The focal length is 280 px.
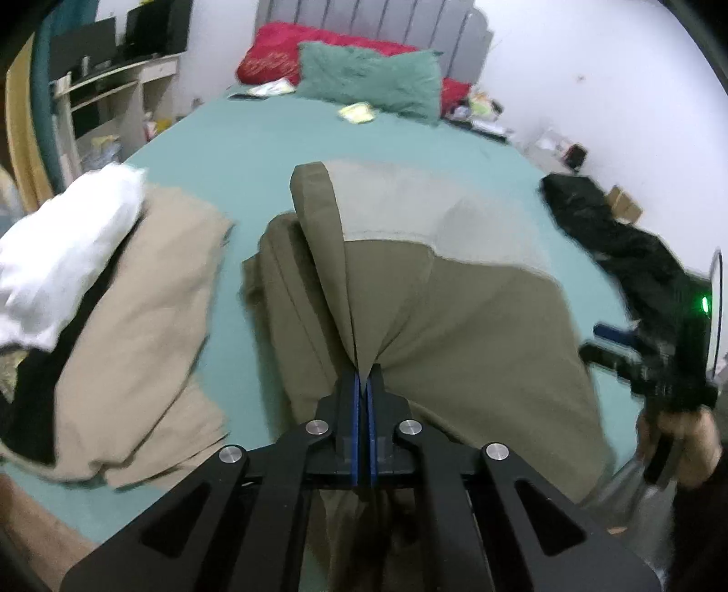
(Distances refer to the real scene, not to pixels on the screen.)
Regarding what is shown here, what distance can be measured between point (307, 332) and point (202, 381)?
0.394 ft

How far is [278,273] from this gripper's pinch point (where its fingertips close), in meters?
0.072

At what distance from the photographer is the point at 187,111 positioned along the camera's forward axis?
50.54 inches

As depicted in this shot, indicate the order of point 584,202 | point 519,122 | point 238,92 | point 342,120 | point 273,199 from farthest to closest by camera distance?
point 519,122 > point 238,92 > point 342,120 > point 584,202 > point 273,199

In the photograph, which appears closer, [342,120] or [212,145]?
[212,145]

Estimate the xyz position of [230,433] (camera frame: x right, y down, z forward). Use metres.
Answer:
(-0.093, 0.095, 0.168)

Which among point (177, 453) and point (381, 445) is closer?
point (381, 445)

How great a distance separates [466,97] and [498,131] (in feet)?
0.836

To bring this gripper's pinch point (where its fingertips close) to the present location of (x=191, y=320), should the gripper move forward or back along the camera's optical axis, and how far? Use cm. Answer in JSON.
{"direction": "forward", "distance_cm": 6.2}

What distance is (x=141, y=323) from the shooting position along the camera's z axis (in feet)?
0.509

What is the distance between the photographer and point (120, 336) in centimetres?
13.9

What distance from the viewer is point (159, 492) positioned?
0.122 metres

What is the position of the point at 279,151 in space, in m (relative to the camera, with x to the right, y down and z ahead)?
(-0.163, -0.295, 0.491)

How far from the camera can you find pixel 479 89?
3.642 ft

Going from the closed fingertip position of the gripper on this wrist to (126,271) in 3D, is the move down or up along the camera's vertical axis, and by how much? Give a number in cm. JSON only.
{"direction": "up", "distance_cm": 5.7}

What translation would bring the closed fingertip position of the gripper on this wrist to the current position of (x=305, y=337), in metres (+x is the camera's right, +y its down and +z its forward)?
(-0.027, -0.016, 0.006)

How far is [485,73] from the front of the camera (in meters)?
1.357

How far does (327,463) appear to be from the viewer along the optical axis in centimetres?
6.4

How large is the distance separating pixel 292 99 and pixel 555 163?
194.7 cm

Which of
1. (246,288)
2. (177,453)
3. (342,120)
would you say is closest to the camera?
(177,453)

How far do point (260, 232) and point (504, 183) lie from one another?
2.204 feet

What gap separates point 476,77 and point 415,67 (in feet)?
2.979

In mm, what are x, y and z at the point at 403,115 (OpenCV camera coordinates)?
(173, -740, 956)

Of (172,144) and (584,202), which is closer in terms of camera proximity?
(172,144)

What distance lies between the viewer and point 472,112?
1110 mm

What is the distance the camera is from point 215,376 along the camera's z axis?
0.640 ft

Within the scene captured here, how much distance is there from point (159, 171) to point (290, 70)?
969 mm
